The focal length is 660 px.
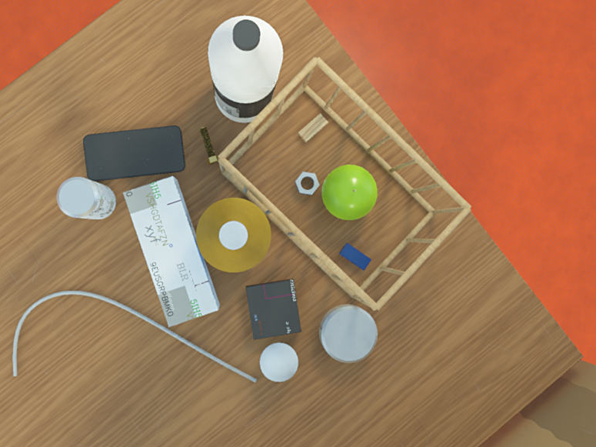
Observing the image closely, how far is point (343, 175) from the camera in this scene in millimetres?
959

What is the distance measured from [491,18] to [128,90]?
3.553 ft

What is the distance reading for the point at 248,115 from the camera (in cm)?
95.1

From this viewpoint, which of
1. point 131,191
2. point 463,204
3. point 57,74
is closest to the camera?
point 463,204

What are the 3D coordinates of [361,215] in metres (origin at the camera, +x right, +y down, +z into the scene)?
(0.093, -0.011, 0.975)

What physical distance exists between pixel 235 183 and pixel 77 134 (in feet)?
0.811

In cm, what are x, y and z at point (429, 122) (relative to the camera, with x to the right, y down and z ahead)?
(33.5, -25.6, 169.1)

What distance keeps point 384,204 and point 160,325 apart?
0.389 meters

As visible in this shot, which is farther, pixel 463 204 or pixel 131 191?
pixel 131 191

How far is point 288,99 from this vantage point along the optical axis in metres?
1.013

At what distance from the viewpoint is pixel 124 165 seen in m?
0.990

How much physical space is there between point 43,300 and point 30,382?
124mm

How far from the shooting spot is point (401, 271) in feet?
2.923

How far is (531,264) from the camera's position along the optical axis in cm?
171.1

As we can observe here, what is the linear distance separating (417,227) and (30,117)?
60.6 cm

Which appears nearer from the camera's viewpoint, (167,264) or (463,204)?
(463,204)

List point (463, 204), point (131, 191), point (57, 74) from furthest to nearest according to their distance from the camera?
point (57, 74) → point (131, 191) → point (463, 204)

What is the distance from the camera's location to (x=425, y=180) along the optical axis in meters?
1.040

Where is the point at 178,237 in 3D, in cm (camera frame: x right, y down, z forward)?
(-16.9, 1.9, 93.4)

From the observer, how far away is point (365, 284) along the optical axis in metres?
1.018

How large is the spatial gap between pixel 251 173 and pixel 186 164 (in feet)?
0.323

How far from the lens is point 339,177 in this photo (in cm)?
95.9
